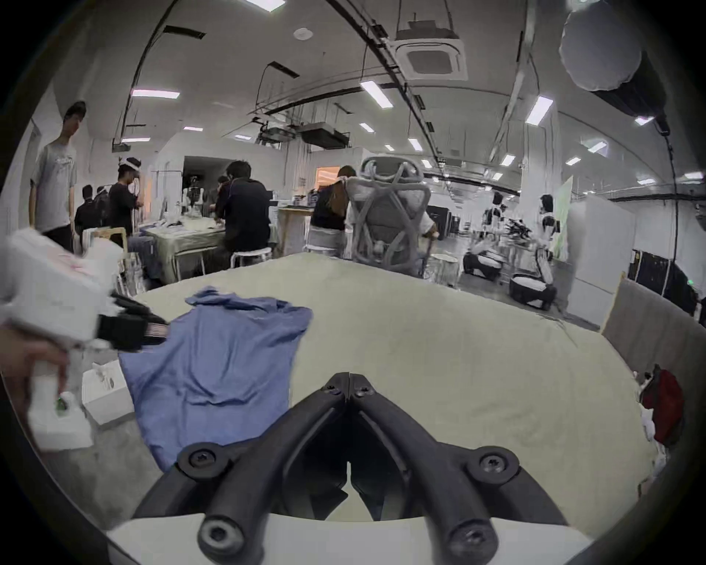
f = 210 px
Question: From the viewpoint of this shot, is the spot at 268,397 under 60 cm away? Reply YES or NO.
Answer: YES.

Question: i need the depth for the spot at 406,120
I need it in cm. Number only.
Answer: 525.4

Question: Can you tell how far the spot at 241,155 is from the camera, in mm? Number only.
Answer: 5441

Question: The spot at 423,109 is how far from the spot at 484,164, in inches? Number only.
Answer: 111.7

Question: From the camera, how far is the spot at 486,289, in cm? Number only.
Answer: 267.4

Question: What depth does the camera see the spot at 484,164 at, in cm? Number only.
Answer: 565.7

